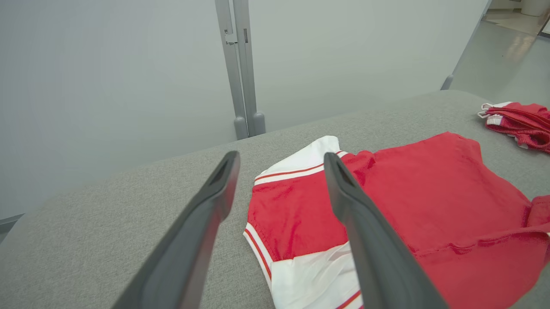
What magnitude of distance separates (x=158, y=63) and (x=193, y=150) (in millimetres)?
297

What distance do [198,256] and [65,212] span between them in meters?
0.39

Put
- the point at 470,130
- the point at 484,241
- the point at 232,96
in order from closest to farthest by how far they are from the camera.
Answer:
the point at 484,241 < the point at 470,130 < the point at 232,96

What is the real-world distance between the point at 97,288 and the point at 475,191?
1.717 ft

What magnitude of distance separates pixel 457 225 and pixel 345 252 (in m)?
0.17

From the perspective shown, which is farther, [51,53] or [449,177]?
[51,53]

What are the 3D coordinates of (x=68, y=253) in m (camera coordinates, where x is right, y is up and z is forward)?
(-0.269, -0.142, 0.257)

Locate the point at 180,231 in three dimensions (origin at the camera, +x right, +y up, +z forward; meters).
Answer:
(-0.029, -0.027, 0.064)

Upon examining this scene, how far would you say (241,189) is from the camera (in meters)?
0.32

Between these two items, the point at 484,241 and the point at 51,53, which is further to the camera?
the point at 51,53

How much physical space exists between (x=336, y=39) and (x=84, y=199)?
728mm

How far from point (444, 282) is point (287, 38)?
2.007 feet

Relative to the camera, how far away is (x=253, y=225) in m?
0.26

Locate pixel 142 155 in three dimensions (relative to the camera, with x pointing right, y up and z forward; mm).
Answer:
(-422, -31, 662)

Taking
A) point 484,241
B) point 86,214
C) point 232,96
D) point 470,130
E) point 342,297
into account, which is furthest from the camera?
point 232,96

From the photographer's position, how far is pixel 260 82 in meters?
0.65

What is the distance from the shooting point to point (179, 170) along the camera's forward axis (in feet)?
1.19

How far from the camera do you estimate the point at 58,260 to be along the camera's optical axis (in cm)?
24.9

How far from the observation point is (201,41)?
529 millimetres

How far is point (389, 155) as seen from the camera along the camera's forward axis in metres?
0.37

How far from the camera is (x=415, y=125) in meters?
0.44

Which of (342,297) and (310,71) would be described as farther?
(310,71)

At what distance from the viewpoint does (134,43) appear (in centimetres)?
48.0
